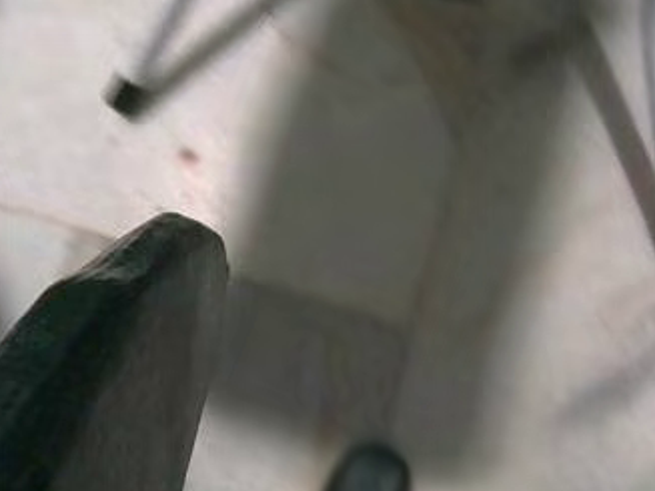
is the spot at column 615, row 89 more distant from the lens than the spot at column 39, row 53 no
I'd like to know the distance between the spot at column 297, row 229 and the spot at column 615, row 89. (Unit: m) 0.303
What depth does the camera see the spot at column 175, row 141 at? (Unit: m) 0.739
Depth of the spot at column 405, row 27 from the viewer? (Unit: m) 0.737
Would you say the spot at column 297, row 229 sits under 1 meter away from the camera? yes
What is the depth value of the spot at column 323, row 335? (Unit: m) 0.678
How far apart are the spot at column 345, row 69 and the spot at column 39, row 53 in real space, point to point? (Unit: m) 0.296
